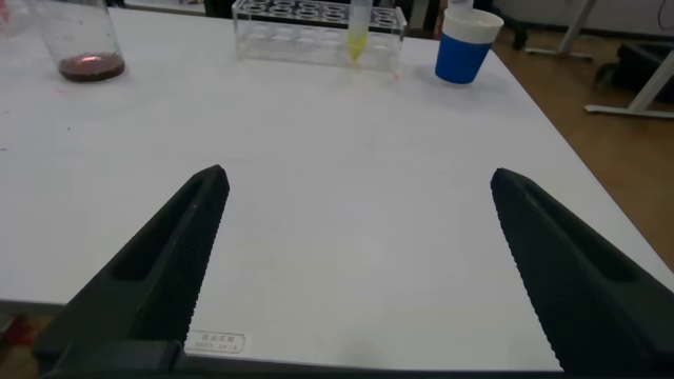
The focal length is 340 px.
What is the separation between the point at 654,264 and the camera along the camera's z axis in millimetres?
285

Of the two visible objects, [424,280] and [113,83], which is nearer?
[424,280]

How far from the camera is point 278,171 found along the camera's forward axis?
0.332 meters

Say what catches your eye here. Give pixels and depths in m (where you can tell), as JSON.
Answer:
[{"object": "beaker", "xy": [80, 42]}, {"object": "blue-and-white paper cup", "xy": [462, 47], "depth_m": 0.455}, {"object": "clear rack", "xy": [315, 16]}]

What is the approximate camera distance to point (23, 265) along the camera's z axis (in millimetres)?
236

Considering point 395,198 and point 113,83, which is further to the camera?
point 113,83

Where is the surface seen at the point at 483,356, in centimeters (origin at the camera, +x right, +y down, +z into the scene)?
(9.6, 10.5, 21.8)

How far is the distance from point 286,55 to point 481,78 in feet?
0.990

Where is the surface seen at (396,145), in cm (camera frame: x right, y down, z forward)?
(6.9, -5.3, 37.9)

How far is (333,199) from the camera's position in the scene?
1.019 feet

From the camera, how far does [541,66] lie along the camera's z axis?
2.507 meters

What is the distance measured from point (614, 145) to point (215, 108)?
215.5 centimetres

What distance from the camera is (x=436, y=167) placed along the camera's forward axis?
0.356m

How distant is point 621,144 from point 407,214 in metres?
2.134

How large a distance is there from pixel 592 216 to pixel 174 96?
474 mm

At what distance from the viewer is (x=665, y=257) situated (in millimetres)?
1265

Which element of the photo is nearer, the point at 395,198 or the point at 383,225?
the point at 383,225

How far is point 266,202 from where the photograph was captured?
300 mm
